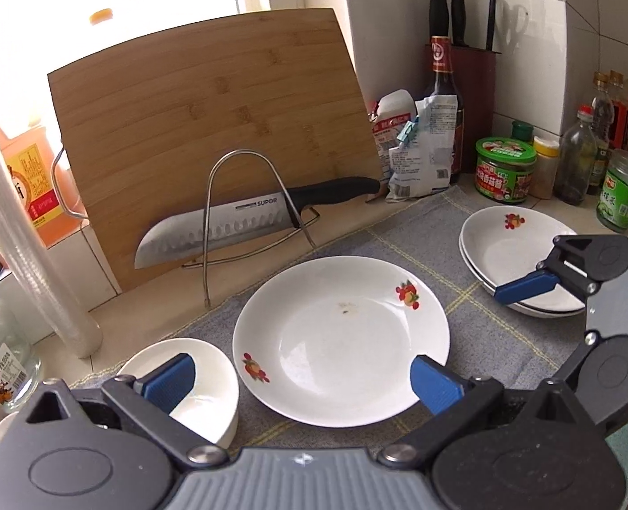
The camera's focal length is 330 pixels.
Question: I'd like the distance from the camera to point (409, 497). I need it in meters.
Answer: 0.044 meters

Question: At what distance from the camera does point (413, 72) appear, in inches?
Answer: 19.9 inches

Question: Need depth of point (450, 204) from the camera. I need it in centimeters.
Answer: 45.9 centimeters

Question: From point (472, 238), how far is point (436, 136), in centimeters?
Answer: 17.8 centimeters

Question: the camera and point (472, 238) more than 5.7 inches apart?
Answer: Yes

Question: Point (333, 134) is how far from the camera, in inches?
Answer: 15.3 inches

